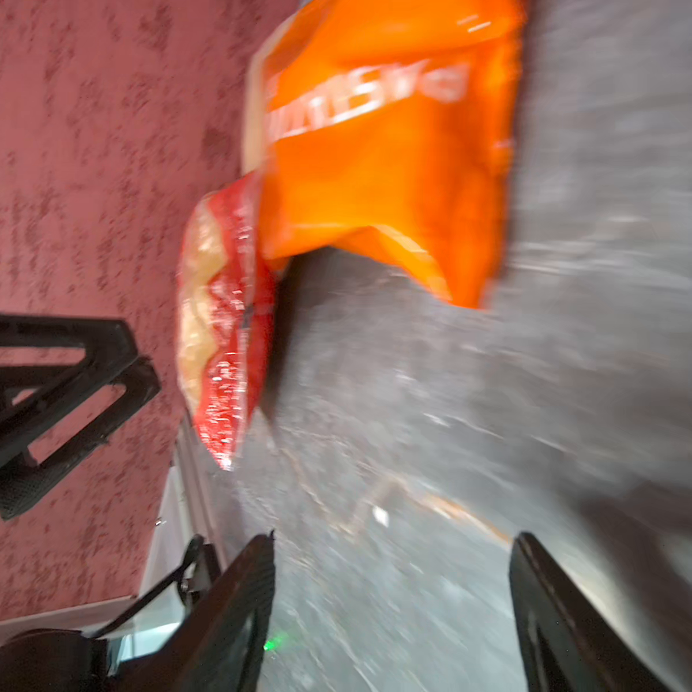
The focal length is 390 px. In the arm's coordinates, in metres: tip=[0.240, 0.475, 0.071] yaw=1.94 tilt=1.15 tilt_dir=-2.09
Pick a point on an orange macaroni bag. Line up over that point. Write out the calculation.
Orange macaroni bag: pixel (390, 80)
Where the gripper would land: (512, 537)
Error right in the picture ≈ 0.000 m
Error up in the picture ≈ 0.146 m
Picture right, in the arm's axes = (cos(yaw), sin(yaw)) = (cos(1.94), sin(1.94)) = (-0.361, 0.933)
Picture up, in the arm's axes = (-sin(yaw), cos(yaw)) = (-0.933, -0.361)
Move = error right × picture right + error up × picture up = 0.000 × (-0.361, 0.933) + 0.146 × (-0.933, -0.361) = (-0.136, -0.053) m
Goal = tip + move = (0.240, 0.475) + (-0.136, -0.053) = (0.104, 0.422) m
Length of the move = √((-0.136)² + (-0.053)²) = 0.146 m
Lined up already (within 0.02 m)? 0.146 ≥ 0.02, so no
